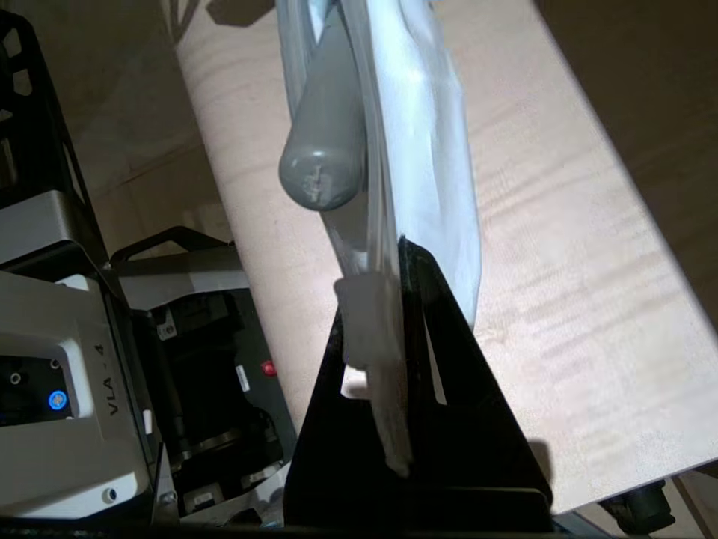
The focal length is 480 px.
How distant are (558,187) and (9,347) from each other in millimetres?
372

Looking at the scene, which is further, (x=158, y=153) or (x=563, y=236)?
(x=158, y=153)

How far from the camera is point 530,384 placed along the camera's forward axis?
23.4cm

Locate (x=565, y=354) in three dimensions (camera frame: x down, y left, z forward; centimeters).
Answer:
(4.1, -10.0, 23.5)

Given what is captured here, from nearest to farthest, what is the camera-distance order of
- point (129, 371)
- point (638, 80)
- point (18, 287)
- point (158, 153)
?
point (638, 80) → point (18, 287) → point (129, 371) → point (158, 153)

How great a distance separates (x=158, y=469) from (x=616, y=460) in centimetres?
36.3

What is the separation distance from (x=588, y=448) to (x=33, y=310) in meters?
0.364

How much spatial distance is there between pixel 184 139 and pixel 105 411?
0.927 m

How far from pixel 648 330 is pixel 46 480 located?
0.351 metres

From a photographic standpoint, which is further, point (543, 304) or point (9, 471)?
point (9, 471)

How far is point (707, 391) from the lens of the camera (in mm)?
225

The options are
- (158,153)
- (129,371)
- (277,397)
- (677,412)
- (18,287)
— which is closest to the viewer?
(677,412)

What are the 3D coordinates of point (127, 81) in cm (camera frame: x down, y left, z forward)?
(-48.4, 59.9, 123.5)

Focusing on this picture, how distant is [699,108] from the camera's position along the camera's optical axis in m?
0.252

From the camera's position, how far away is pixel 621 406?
0.227 m

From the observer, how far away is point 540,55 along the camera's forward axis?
0.878 ft

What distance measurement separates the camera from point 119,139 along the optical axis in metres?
1.205

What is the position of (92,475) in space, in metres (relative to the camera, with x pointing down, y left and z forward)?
(0.146, 0.189, 0.337)

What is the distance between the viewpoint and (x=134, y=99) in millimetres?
1221

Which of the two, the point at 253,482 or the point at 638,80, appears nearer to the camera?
the point at 638,80

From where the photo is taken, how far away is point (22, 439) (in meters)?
0.287

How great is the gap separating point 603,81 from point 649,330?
0.133 metres

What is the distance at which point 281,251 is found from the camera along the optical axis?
0.264 m
